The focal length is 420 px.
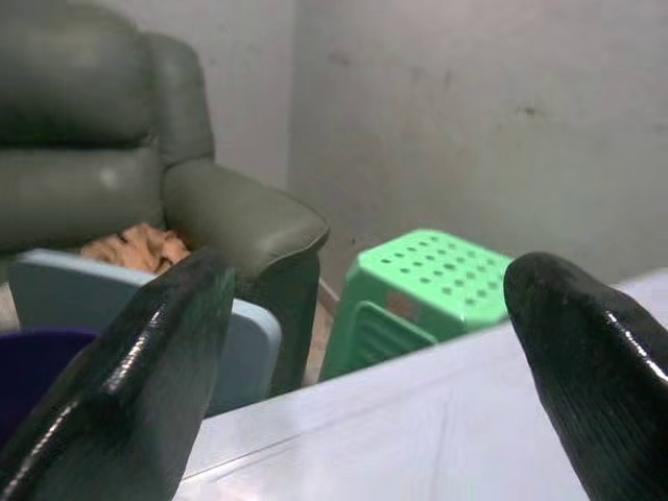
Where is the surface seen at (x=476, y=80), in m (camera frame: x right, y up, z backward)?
(0.298, 0.339, -0.857)

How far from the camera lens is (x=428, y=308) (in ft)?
2.001

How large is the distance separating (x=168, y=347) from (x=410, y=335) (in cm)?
60.3

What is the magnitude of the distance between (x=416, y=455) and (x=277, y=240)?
0.667 m

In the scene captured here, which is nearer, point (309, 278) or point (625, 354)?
point (625, 354)

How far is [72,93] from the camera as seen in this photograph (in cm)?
93.9

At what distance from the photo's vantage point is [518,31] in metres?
0.798

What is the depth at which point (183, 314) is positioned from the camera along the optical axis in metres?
0.070

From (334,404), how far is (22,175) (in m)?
1.007

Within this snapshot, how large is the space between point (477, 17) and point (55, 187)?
97.5cm

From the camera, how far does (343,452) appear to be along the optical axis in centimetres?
19.0

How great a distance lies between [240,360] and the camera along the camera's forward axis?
47.3 cm

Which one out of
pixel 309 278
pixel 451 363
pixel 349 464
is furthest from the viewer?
pixel 309 278

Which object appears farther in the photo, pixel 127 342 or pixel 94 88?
pixel 94 88

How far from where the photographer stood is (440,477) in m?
0.183

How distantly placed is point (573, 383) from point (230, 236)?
32.58 inches

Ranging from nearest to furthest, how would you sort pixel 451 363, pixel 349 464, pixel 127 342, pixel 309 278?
pixel 127 342, pixel 349 464, pixel 451 363, pixel 309 278

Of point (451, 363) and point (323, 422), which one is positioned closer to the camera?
point (323, 422)

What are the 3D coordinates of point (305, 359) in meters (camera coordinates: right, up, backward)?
(-0.059, -0.264, -0.986)

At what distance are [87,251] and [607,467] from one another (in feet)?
3.207

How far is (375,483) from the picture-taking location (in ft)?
0.581

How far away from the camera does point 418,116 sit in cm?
98.5

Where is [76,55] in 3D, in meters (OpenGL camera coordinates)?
(-0.566, 0.426, -0.940)
